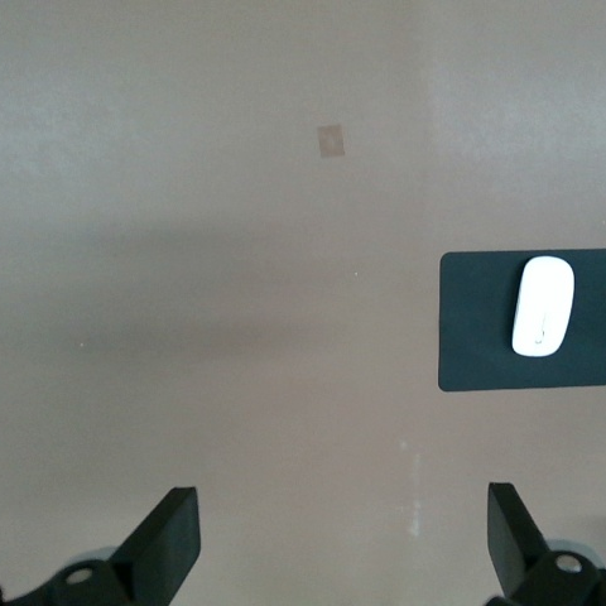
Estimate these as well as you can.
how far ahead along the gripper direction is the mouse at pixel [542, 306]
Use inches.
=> 14.4
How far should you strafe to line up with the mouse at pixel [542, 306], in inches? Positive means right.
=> 7.4
